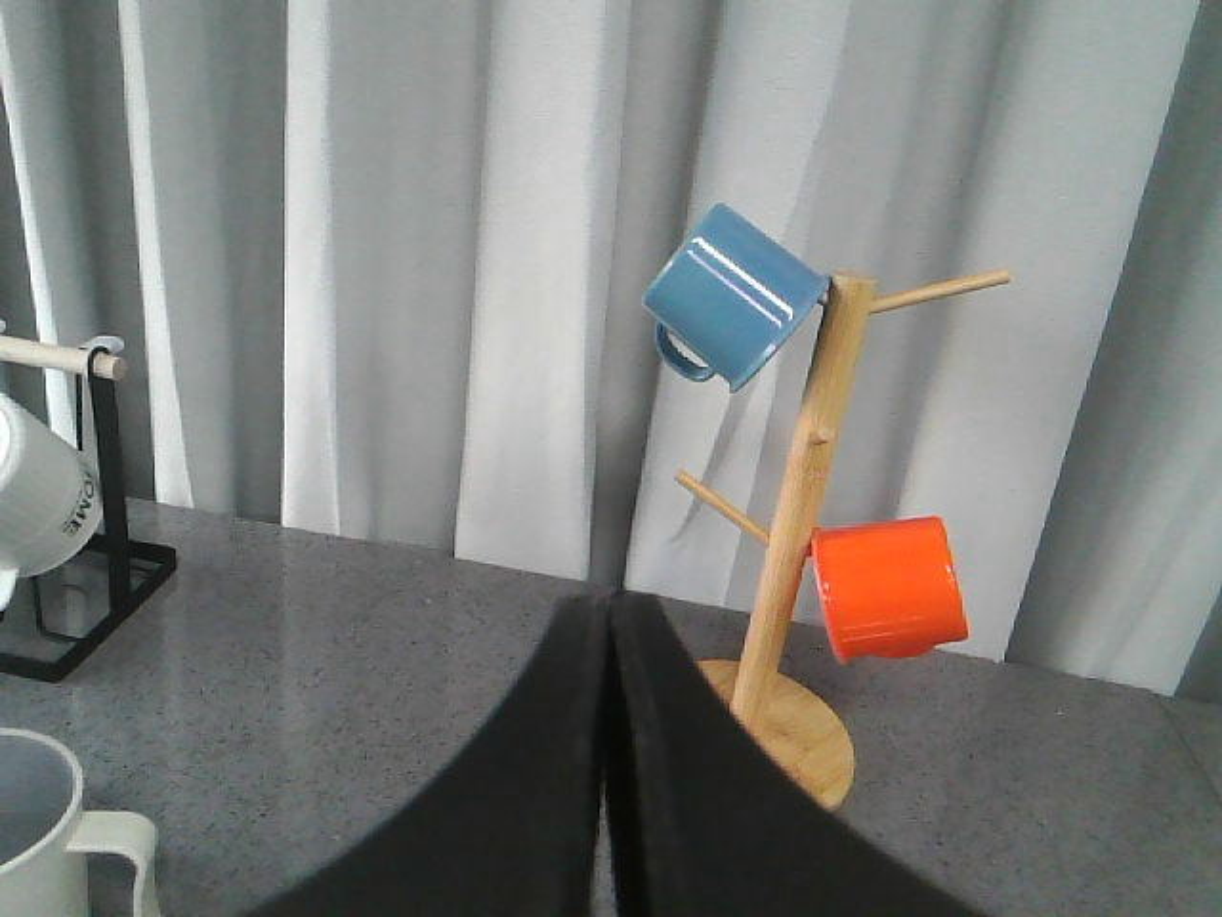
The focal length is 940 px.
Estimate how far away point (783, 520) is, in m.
0.504
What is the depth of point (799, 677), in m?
0.636
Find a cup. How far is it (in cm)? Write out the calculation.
Pixel: (732, 295)
Edges: (670, 261), (779, 345)
Apparent span = sqrt((779 - 670)^2 + (345 - 261)^2) = 138 px
True span ≈ 6.5 cm
Distance from the camera = focal length * true span / apparent span = 940 * 6.5 / 138 = 44.3 cm
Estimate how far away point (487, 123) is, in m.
0.597
